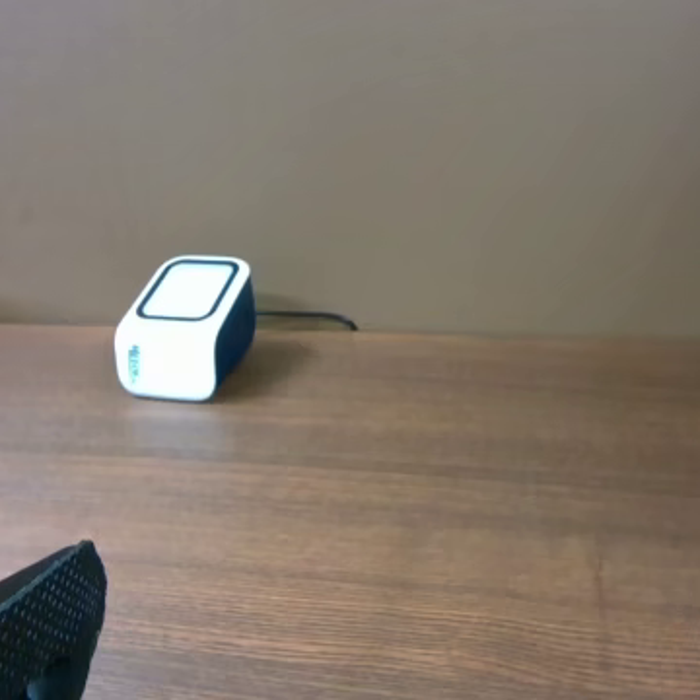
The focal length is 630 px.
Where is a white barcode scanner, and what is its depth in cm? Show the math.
Position in the image: (185, 331)
Opposite edges: (117, 327), (253, 327)
Size in the image = 253 − 117 = 136 px
True size ≈ 11.0 cm
Depth = focal length × true size / size in the image = 630 × 11.0 / 136 = 51.0 cm
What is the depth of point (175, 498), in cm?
40.4
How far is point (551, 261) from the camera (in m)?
0.592
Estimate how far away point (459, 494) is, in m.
0.402
